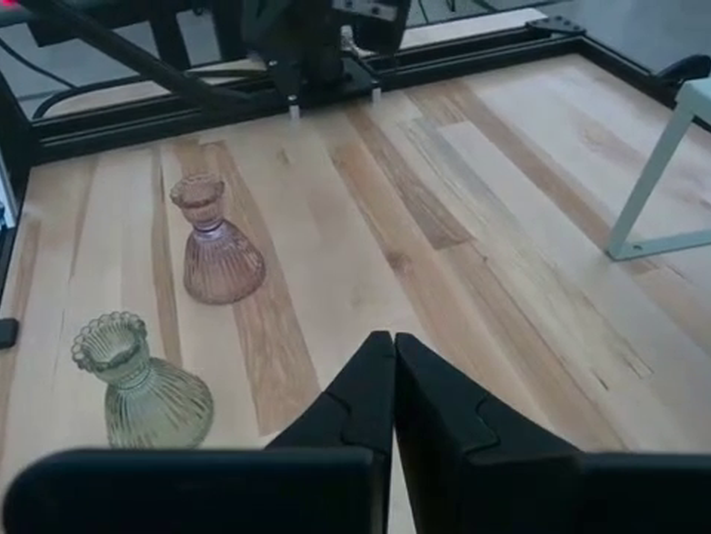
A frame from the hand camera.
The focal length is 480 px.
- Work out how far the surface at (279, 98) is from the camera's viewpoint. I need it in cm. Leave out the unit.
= 58.0
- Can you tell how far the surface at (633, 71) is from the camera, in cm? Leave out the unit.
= 60.7
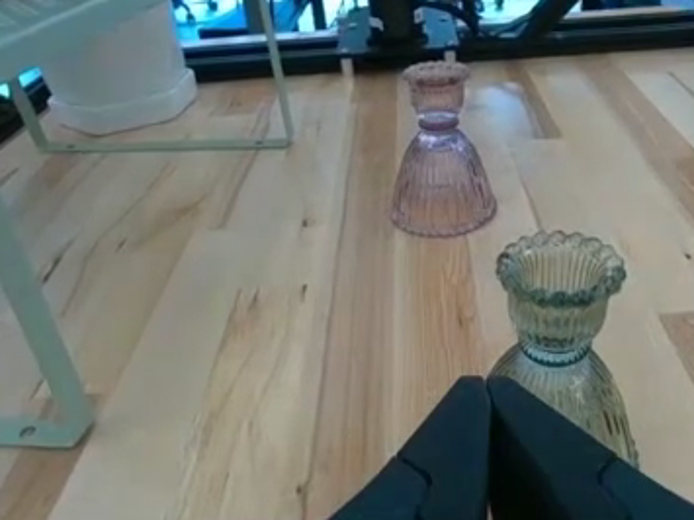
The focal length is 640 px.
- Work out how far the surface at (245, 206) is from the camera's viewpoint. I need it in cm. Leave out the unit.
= 46.0
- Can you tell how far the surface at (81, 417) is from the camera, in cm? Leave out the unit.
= 28.1
